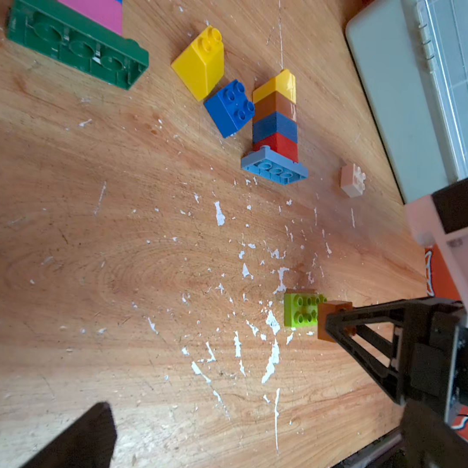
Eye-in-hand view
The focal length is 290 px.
**Question:** If this image were shown on a transparent display and viewed from its back, is the blue square brick at (275,123) to the right or left of the yellow slope brick at (197,65)?
**Answer:** left

**Question:** With image x growing to the right, if the target is the blue square brick at (275,123) and the gripper is at the yellow slope brick at (197,65), is the error (target x minus gripper x) negative or positive?
**Answer:** positive

